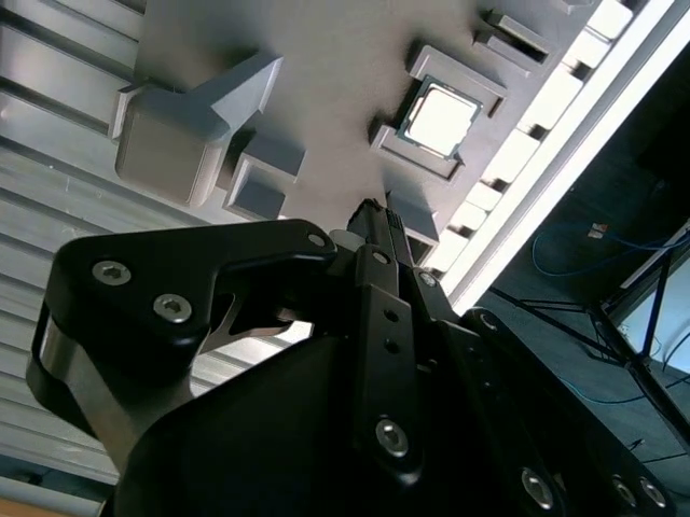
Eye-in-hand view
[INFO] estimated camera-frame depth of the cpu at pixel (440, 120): 0.243 meters
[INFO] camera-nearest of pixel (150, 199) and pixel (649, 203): pixel (150, 199)
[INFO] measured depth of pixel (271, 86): 0.249 meters
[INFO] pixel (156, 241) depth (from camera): 0.088 meters
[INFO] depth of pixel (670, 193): 1.182 meters
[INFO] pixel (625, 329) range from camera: 1.237 meters
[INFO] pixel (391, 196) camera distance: 0.281 meters
